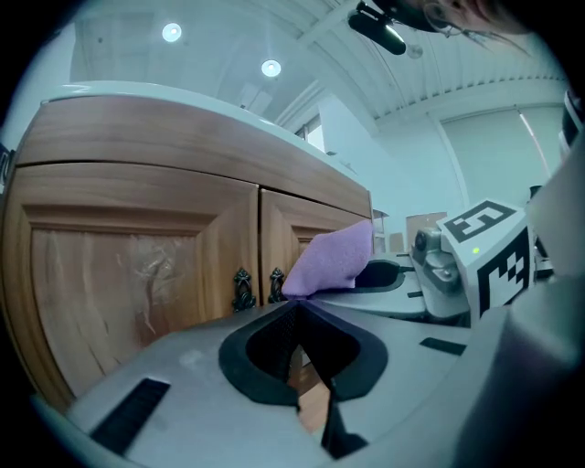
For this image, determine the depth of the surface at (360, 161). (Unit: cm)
About 228.2cm.
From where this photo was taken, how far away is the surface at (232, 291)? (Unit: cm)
About 10.2cm.
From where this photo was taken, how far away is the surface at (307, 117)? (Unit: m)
About 3.772m.
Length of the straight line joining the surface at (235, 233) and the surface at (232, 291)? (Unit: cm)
About 4.8cm.
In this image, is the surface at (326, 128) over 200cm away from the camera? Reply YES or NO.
YES.
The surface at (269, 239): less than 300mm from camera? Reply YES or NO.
YES.
